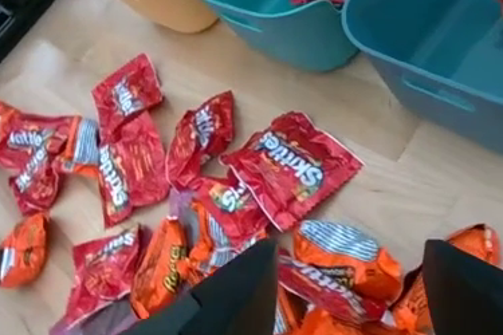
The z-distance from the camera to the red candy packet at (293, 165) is twenty-nine centimetres.
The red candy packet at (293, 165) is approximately seven centimetres in width.
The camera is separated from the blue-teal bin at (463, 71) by twenty-nine centimetres.
